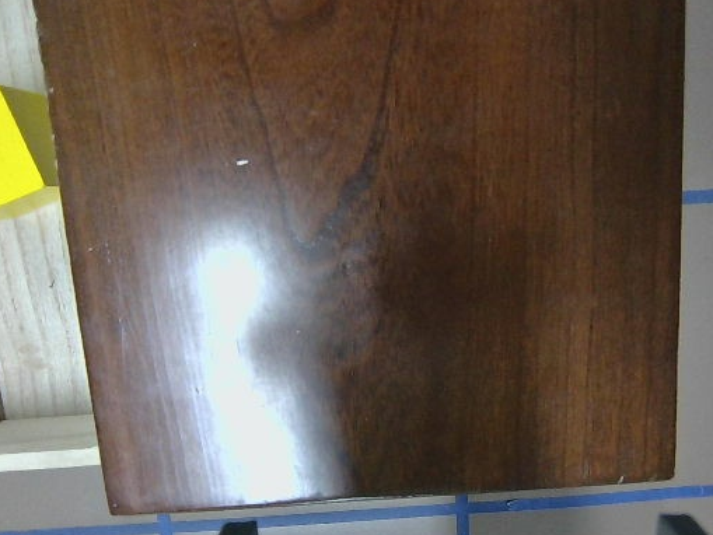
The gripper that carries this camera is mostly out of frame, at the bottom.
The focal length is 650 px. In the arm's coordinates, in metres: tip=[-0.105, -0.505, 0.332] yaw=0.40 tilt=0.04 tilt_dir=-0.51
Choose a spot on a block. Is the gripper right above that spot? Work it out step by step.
Block: at (2, 136)
Spot straight below the gripper: (426, 389)
Error right in the picture ~ -0.193 m
Error up in the picture ~ 0.115 m
Picture right, in the arm's axes = (cos(yaw), sin(yaw)) = (cos(0.40), sin(0.40)) = (0.921, 0.389)
Picture up, in the arm's axes = (-sin(yaw), cos(yaw)) = (-0.389, 0.921)
Move = error right * picture right + error up * picture up = -0.193 * (0.921, 0.389) + 0.115 * (-0.389, 0.921) = (-0.222, 0.031) m
Goal = tip + move = (-0.105, -0.505) + (-0.222, 0.031) = (-0.327, -0.474) m
Length of the move = sqrt((-0.222)**2 + 0.031**2) = 0.224 m
Lined up (within 0.02 m)? 0.224 >= 0.02, so no
